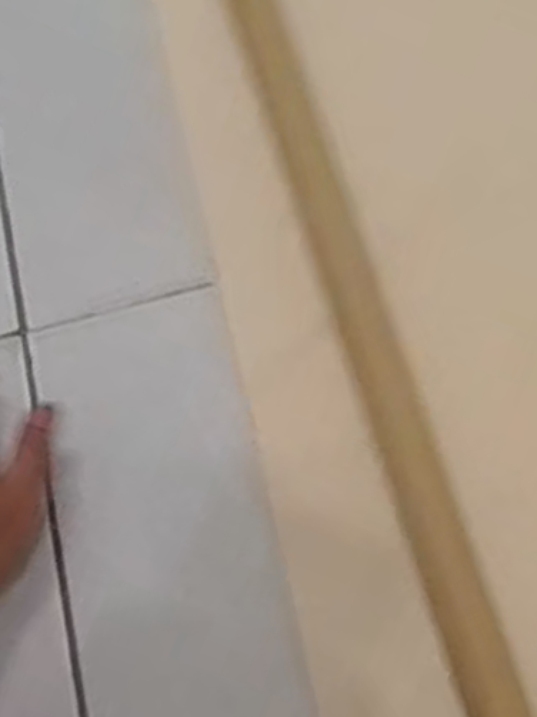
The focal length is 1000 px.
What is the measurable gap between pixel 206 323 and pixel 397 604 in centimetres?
22.3

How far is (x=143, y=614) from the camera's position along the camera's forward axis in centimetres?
60.0

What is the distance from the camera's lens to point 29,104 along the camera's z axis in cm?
75.8

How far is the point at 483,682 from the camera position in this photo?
0.537m

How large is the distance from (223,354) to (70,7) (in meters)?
0.314

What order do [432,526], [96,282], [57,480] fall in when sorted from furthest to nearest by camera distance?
[96,282]
[57,480]
[432,526]

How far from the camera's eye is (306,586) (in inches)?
22.69

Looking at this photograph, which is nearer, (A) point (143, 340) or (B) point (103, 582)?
(B) point (103, 582)

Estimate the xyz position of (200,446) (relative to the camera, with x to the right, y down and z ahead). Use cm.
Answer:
(-4.1, 5.5, 62.6)

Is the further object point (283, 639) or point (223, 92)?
point (223, 92)

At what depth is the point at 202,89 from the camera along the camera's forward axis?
2.368ft

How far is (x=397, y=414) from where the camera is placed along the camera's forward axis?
23.53 inches

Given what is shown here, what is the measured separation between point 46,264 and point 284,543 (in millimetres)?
267

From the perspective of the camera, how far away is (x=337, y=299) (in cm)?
63.4

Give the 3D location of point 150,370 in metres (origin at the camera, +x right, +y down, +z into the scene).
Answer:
(-0.075, 0.008, 0.660)

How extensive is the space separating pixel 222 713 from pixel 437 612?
135mm

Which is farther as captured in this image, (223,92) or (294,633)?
(223,92)

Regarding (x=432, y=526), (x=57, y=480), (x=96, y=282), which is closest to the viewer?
(x=432, y=526)

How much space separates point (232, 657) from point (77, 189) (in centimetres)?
34.5

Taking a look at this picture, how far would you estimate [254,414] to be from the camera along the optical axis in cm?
62.2

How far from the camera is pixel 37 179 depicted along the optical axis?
0.738 metres

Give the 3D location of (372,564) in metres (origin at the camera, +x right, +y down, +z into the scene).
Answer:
(0.060, 0.119, 0.571)

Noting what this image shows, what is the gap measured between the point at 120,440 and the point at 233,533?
9.9 centimetres
